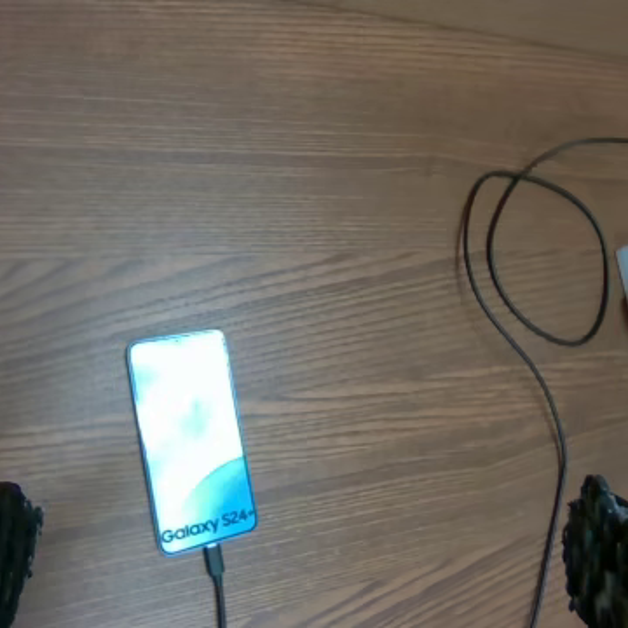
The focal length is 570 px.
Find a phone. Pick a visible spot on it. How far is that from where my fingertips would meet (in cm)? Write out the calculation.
Where the fingertips would meet: pixel (302, 515), depth ≈ 9.5 cm
Phone: pixel (185, 400), depth ≈ 43.1 cm
Forward = object depth - fingertip depth = 43.1 - 9.5 = 33.6 cm
Right of the fingertips ≈ -9.2 cm
Down from the fingertips ≈ 3.1 cm
Distance = sqrt(forward^2 + right^2 + down^2) = sqrt(33.6^2 + (-9.2)^2 + 3.1^2) = 35.0 cm
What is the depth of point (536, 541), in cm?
54.3
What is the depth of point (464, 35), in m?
0.630
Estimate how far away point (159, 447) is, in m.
0.418
